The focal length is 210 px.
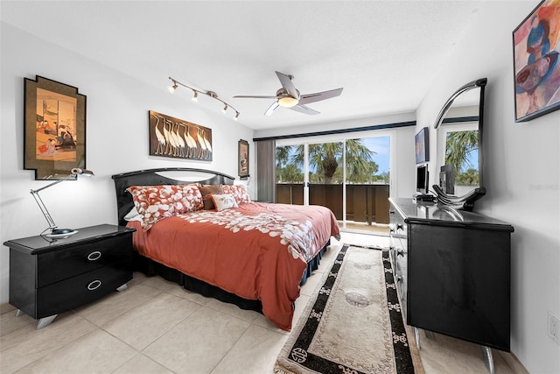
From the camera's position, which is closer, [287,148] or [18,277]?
[18,277]

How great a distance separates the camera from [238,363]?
1.29 m

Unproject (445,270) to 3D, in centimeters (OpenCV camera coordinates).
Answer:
(102, 51, 128)

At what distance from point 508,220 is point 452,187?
64 cm

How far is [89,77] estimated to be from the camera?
2301 millimetres

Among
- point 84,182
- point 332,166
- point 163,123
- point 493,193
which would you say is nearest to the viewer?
point 493,193

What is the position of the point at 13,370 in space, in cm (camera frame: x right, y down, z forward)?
(-157, 108, 123)

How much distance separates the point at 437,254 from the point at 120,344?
7.17ft

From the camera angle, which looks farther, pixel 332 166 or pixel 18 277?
pixel 332 166

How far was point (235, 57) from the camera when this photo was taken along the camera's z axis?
7.29 ft

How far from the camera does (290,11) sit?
163 centimetres

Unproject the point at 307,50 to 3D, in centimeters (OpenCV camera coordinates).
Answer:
(28, -138, 210)

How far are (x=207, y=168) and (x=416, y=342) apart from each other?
3.67 metres

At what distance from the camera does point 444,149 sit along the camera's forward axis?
2.18m

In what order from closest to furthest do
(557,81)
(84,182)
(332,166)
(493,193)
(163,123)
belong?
(557,81), (493,193), (84,182), (163,123), (332,166)

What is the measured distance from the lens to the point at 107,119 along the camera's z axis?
8.05ft

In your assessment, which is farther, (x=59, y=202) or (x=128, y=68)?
(x=128, y=68)

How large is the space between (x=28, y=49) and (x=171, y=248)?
221 centimetres

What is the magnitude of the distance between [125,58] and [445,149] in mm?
3526

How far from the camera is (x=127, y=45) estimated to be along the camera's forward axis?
205 centimetres

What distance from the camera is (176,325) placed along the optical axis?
5.35ft

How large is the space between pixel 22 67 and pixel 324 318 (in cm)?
341

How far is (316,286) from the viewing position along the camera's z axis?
2211 millimetres
